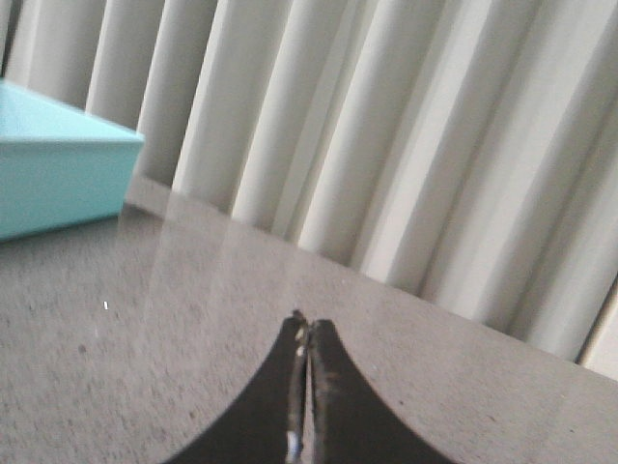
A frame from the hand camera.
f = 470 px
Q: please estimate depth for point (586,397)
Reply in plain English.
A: 52 centimeters or so.
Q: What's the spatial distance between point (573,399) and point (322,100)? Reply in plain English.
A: roughly 50 centimeters
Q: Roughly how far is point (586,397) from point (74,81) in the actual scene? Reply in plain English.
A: It's about 91 centimeters.
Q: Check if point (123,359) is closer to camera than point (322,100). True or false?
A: True
